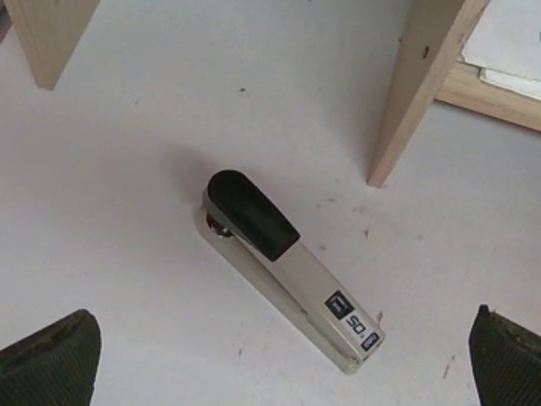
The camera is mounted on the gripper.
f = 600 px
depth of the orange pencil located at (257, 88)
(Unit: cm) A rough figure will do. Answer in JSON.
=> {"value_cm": null}
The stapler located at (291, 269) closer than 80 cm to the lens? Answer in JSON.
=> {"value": true}
